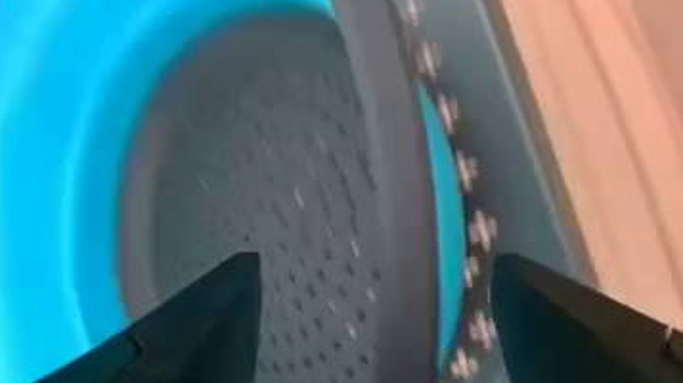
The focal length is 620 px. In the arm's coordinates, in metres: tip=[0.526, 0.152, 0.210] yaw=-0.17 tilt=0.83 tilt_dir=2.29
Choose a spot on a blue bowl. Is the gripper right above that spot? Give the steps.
Blue bowl: at (35, 154)
Where the gripper would land: (661, 270)
Offset right in the image ≈ -0.140 m
Offset up in the image ≈ 0.040 m
Image right, in the arm's axes = (cos(yaw), sin(yaw)) = (cos(-0.17), sin(-0.17)) = (0.986, -0.169)
Image up, in the arm's axes = (-sin(yaw), cos(yaw)) = (0.169, 0.986)
Move = offset right * image right + offset up * image up = -0.140 * (0.986, -0.169) + 0.040 * (0.169, 0.986) = (-0.131, 0.063) m
Goal = tip + move = (0.526, 0.152) + (-0.131, 0.063) = (0.395, 0.215) m
Distance to move = sqrt((-0.131)^2 + 0.063^2) = 0.145 m
Lined up (within 0.02 m)? 0.145 >= 0.02, so no
